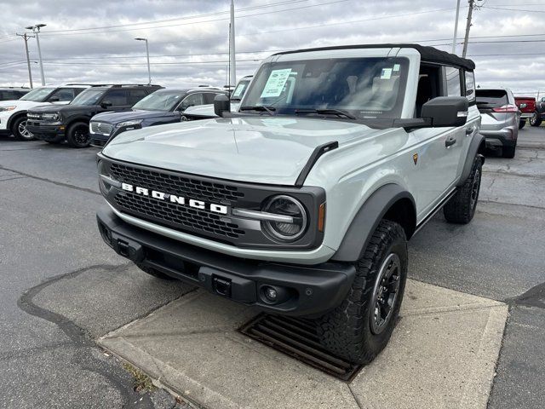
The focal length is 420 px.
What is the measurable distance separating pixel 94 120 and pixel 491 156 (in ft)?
31.5

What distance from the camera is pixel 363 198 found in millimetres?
2275

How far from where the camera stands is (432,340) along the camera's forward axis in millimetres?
2816

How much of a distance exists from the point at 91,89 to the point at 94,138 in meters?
4.11

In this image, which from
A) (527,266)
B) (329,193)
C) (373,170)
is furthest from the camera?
(527,266)

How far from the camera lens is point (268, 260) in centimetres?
214

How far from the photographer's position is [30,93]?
14812mm

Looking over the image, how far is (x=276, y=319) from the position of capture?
3.10m

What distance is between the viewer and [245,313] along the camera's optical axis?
317cm

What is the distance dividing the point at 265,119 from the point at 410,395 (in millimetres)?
2117

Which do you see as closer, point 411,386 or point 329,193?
point 329,193

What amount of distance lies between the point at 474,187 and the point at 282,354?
3.72 metres

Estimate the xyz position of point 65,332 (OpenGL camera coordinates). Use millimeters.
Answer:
(-1420, -881, -2914)

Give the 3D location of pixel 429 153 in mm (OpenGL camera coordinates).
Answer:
(1217, 392, -3281)

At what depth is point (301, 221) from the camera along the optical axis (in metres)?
2.00

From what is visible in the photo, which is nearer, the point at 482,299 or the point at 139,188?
the point at 139,188

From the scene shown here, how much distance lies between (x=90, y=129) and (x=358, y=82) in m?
7.89

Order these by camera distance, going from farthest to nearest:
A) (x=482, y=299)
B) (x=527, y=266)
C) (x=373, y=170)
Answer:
1. (x=527, y=266)
2. (x=482, y=299)
3. (x=373, y=170)

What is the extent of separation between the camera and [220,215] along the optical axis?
2174 mm

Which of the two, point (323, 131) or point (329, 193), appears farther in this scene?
point (323, 131)

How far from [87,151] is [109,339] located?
387 inches

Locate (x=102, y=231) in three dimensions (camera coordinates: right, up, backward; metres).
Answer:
(-1.21, -0.19, -3.01)

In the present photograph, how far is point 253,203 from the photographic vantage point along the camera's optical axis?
2.06m
